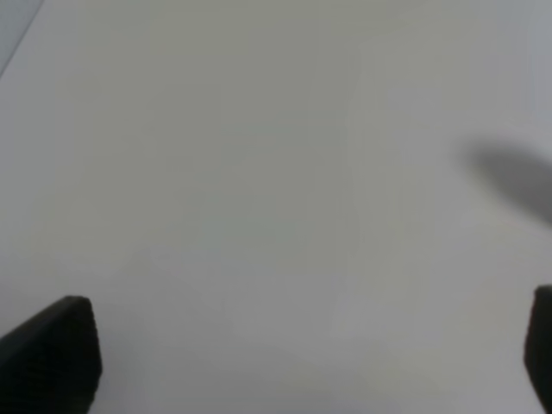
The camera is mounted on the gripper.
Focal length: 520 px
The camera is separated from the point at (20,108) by 42 centimeters.
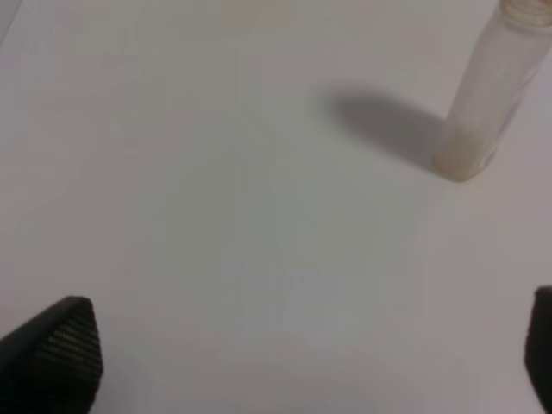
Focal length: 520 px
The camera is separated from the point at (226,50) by 50 centimeters.
